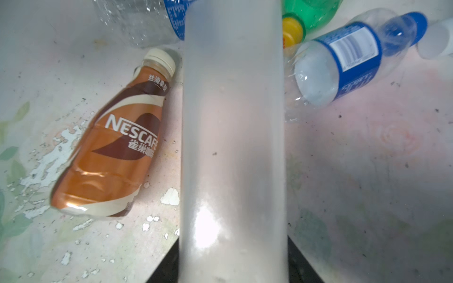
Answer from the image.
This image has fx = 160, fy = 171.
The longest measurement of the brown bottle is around 0.162m.
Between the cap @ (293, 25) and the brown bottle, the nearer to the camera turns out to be the brown bottle.
